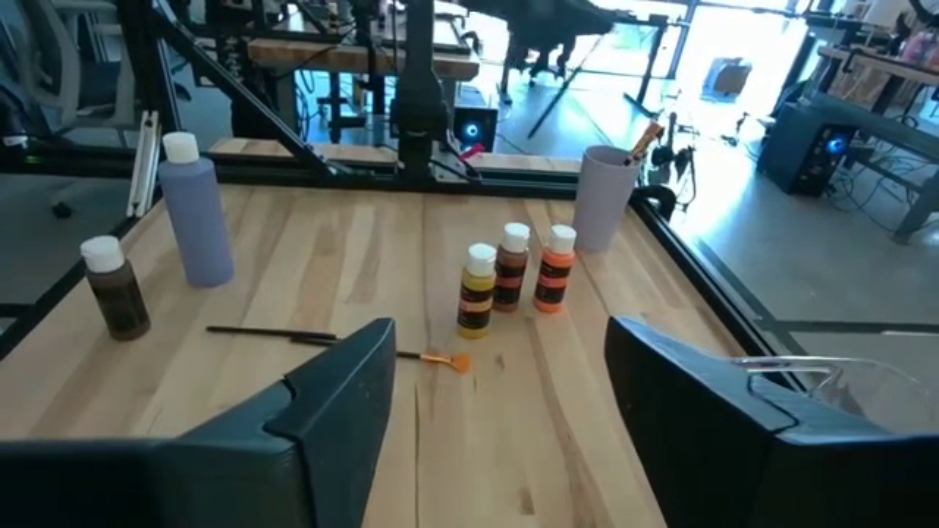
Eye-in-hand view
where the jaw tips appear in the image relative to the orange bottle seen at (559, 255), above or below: below
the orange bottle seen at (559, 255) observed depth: 506 millimeters
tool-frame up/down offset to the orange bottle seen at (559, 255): down 119 millimeters
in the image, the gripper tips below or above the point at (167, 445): above
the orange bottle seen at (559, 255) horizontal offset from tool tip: right 87 millimeters
